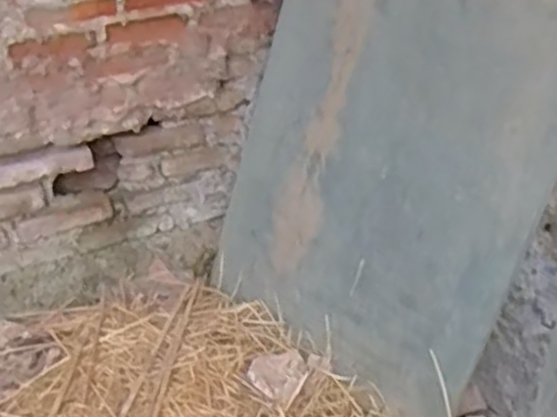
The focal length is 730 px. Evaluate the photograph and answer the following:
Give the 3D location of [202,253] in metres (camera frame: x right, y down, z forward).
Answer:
(-0.179, 0.106, 1.706)

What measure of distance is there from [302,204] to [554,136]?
53.1 centimetres

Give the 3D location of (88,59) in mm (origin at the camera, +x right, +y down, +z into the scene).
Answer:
(-382, -301, 1436)

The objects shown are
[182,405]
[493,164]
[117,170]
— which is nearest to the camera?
[493,164]

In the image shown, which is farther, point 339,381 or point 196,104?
point 196,104

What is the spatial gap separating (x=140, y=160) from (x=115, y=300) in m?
0.310

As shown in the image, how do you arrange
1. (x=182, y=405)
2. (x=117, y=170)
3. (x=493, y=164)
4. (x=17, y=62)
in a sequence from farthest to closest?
(x=117, y=170) > (x=17, y=62) > (x=182, y=405) > (x=493, y=164)

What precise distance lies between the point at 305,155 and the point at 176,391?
0.508 meters

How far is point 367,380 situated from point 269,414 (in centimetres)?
18.1

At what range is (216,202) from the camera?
66.44 inches

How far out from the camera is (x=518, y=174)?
1070 millimetres

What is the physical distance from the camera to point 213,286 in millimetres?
1579

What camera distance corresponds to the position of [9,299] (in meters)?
1.502

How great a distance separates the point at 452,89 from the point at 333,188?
0.293 metres

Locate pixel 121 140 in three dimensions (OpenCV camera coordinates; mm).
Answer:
(-340, -148, 1554)

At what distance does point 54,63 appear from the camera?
1.408m

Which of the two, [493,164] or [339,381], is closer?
[493,164]

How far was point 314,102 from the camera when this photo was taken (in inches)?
55.76

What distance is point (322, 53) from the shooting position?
4.591 ft

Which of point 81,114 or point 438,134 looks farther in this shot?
point 81,114

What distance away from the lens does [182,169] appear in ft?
5.348

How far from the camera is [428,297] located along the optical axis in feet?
3.928

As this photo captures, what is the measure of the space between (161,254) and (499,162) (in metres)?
0.835
